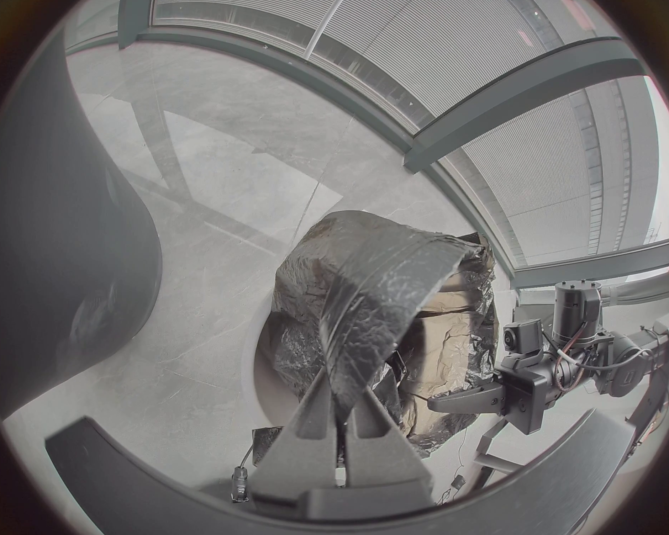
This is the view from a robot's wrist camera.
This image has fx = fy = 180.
1. in the picture how much farther away the spot at pixel (305, 191) is than the spot at pixel (225, 404)
(Unit: m)
Around 0.165m deeper.
2. in the picture how much farther away the spot at pixel (394, 128) is than the spot at pixel (233, 362)
(Unit: m)
Around 0.307m deeper.
3. in the picture how much farther away the spot at pixel (443, 194) is than the spot at pixel (372, 151)
(Unit: m)
Around 0.177m deeper.
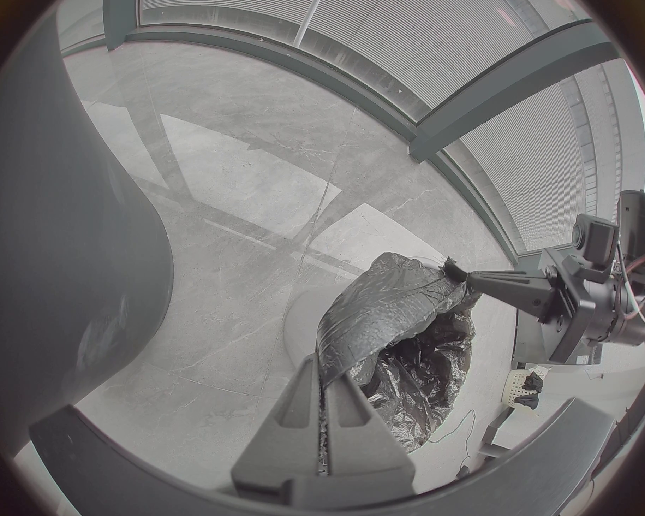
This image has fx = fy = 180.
4. in the picture how much farther away the spot at pixel (275, 203) is than the spot at pixel (246, 308)
(Unit: m)
Around 0.060m deeper.
5. in the picture how much farther away the spot at pixel (327, 98) is than the spot at pixel (187, 171)
(Unit: m)
Around 0.211m deeper.
